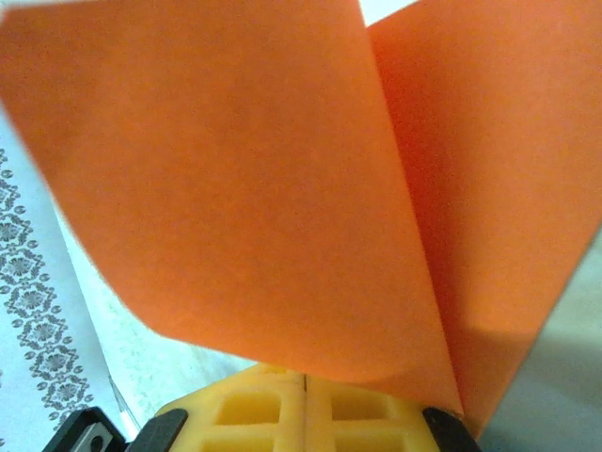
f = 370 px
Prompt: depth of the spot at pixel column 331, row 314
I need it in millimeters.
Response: 72

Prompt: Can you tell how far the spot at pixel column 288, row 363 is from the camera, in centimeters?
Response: 7.5

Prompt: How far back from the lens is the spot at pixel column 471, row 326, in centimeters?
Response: 6.5

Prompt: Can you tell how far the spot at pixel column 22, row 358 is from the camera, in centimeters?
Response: 60.3

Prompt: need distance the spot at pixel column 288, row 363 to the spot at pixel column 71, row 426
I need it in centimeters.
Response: 10.6

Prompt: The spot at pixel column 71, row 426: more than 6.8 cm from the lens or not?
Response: Yes

